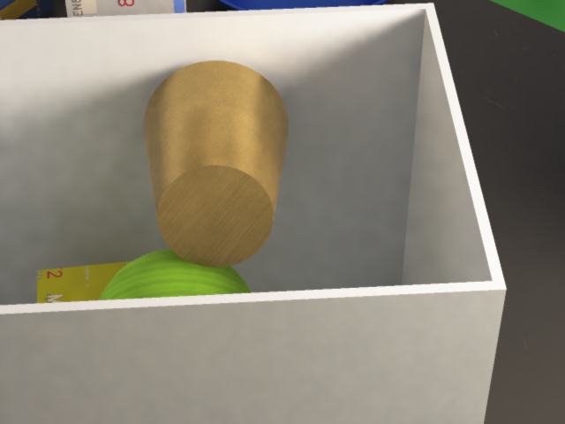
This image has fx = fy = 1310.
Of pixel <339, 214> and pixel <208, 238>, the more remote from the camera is pixel <339, 214>.
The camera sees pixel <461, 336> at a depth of 0.544 metres.
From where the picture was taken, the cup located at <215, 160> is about 0.599 metres away.
